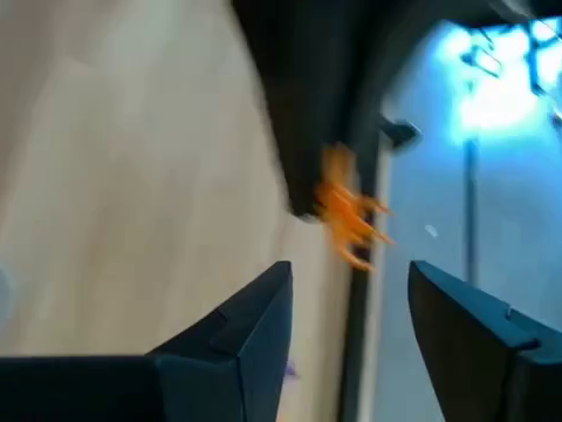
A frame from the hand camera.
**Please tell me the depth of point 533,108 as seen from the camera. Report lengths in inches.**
95.8 in

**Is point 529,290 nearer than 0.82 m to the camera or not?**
no

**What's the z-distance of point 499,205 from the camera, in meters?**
2.012 m

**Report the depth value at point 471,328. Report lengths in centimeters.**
6.8 cm

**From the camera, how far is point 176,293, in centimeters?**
34.3 cm

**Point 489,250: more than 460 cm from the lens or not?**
no

